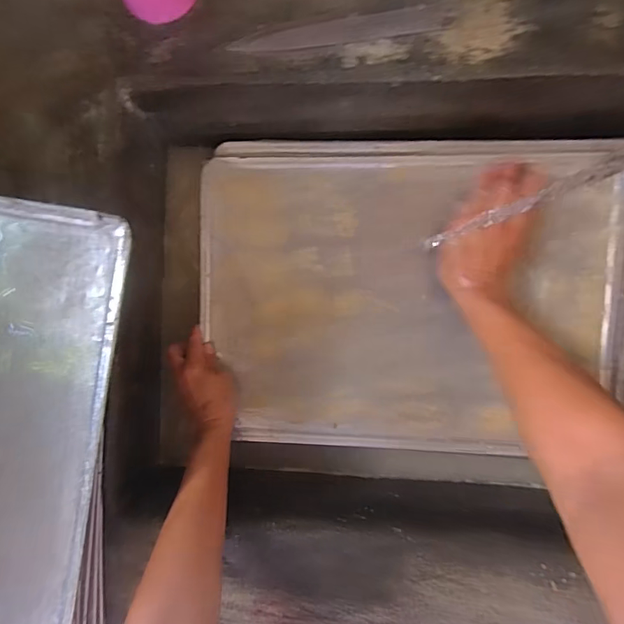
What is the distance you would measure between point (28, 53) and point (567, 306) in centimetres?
62.2

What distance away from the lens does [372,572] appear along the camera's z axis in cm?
45.2

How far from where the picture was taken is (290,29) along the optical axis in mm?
439

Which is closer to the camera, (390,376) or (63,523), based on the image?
(63,523)

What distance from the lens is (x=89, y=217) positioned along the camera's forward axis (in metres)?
0.348

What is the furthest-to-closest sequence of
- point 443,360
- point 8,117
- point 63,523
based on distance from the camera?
point 443,360 > point 8,117 > point 63,523

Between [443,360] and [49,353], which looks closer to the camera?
[49,353]

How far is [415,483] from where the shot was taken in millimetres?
579

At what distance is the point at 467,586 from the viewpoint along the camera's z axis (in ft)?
1.495

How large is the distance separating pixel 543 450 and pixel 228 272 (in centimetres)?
34.6

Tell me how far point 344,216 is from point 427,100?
13.2 cm

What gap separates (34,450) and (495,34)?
0.547 metres

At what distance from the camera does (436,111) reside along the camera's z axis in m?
0.506

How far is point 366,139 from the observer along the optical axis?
21.70 inches

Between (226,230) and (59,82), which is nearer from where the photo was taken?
(59,82)

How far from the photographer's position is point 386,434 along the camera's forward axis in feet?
1.793

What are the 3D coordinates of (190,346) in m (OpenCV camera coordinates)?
(-0.145, 0.041, 0.508)

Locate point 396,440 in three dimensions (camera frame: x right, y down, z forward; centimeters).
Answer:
(9.3, 15.3, 54.7)

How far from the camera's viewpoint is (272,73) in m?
0.440

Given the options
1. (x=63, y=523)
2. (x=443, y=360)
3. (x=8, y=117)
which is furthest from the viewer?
(x=443, y=360)

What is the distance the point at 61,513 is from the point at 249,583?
0.675 ft

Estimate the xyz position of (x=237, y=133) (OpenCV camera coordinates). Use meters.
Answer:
(-0.092, -0.205, 0.535)

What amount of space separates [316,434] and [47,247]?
0.358 meters
